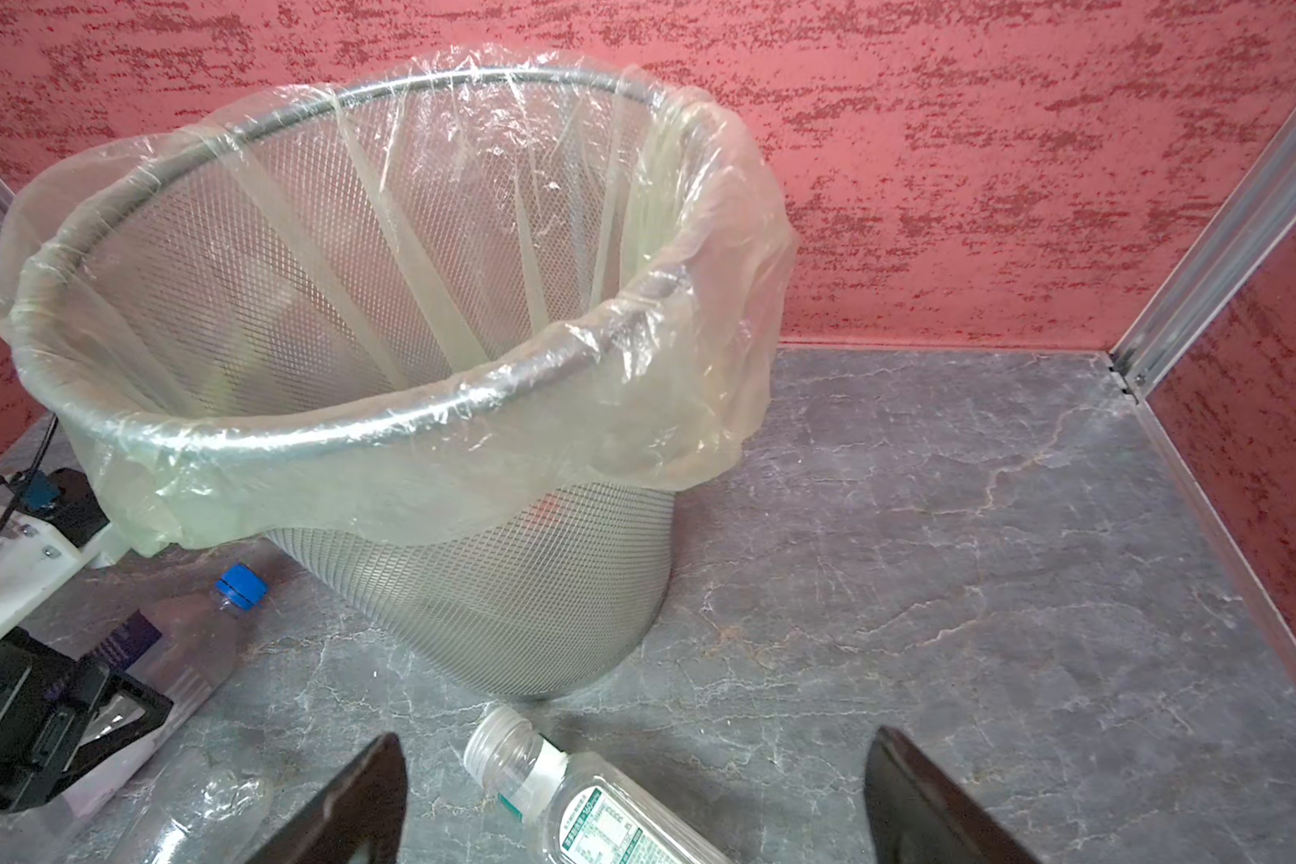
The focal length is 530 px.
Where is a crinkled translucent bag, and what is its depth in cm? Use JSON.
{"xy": [388, 320], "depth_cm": 35.3}
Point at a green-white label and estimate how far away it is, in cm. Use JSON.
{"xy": [614, 852], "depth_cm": 26.1}
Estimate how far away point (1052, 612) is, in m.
0.372
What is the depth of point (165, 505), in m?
0.146
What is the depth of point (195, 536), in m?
0.163
